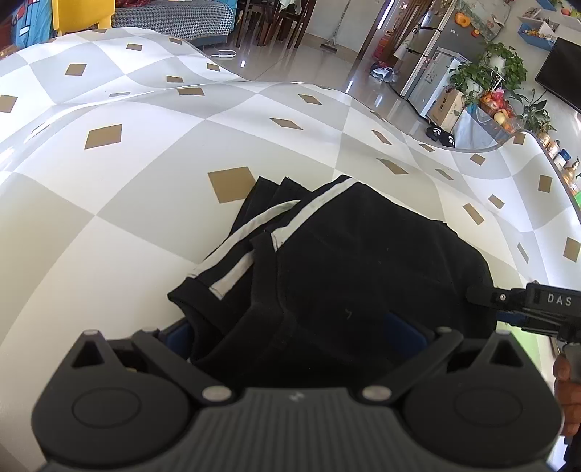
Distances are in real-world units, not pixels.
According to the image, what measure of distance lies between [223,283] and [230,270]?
0.033 ft

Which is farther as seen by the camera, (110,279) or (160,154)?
(160,154)

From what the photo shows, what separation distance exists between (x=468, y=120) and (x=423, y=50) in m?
1.224

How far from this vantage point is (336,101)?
575 millimetres

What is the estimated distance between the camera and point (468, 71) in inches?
57.67

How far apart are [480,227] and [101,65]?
0.834 m

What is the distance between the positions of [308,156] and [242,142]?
81 mm

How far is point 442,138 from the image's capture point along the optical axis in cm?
170.7

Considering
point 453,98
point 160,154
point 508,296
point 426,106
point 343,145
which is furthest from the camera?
point 426,106

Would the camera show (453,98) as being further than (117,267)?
Yes

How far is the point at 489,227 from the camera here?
0.392 meters

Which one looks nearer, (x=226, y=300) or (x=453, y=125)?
(x=226, y=300)

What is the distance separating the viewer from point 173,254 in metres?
0.176

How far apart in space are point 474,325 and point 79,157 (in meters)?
0.405

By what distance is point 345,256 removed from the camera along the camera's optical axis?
18.3 cm

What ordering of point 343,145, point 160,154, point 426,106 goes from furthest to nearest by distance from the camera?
point 426,106, point 343,145, point 160,154

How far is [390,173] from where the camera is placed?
362mm

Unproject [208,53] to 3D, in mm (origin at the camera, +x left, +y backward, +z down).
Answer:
(581, -1370, -1301)

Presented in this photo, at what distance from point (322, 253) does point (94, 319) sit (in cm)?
15.4

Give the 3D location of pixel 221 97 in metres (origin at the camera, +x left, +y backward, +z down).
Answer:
(0.123, -0.380, -0.249)

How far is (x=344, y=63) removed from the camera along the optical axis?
284.3cm

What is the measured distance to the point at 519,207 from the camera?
514mm

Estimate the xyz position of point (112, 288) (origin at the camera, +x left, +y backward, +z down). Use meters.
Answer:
(0.118, -0.143, 0.025)
